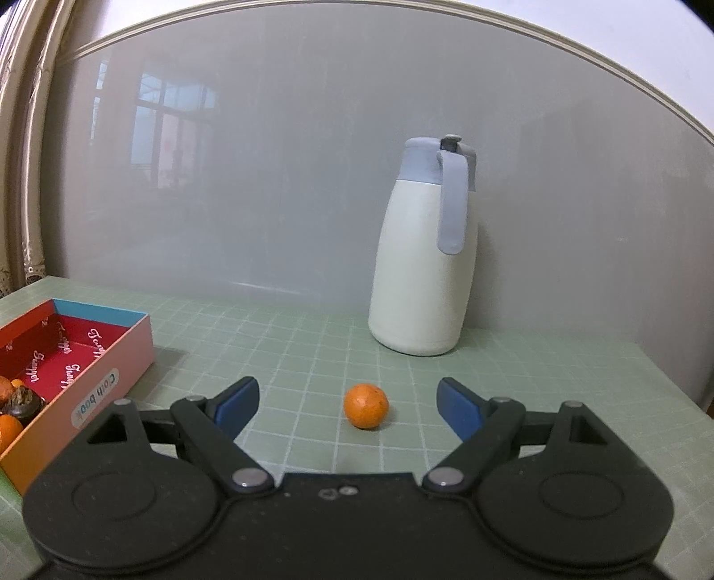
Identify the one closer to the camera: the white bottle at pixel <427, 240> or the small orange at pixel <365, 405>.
the small orange
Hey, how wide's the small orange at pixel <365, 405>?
~3.7 cm
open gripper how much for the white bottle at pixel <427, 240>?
~11.6 cm
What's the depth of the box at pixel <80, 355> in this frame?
~28.7 cm
